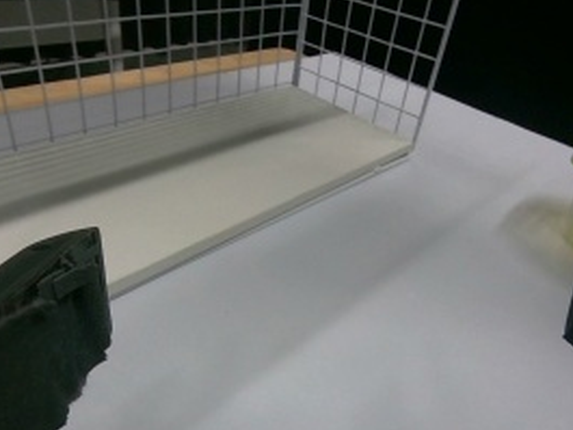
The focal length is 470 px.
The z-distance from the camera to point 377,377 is 9.0 in.
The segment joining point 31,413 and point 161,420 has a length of 5.8 in.
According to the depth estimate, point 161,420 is 7.8 in from the camera.
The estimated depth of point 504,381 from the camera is 9.3 in.
